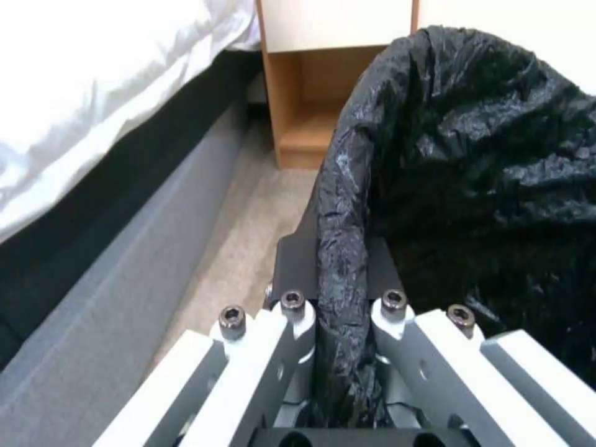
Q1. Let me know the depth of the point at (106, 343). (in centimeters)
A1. About 47.8 cm

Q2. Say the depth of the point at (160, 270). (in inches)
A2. About 23.5 in

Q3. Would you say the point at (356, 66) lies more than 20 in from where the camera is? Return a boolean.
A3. True

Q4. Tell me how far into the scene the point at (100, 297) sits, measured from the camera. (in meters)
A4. About 0.466 m

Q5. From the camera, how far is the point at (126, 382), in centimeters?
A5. About 51.9 cm

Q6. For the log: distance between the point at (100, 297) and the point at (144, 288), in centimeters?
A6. About 9.2 cm

